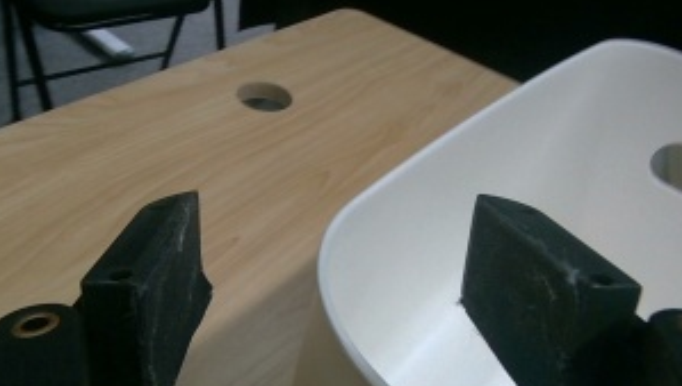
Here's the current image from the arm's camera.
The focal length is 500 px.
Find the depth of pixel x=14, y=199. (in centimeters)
29.1 centimeters
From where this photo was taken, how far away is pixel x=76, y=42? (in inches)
62.9 inches
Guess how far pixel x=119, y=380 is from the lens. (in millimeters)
68 millimeters
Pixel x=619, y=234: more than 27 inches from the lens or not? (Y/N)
N
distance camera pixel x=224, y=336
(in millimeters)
253 millimeters
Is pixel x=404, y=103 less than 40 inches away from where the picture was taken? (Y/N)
Y
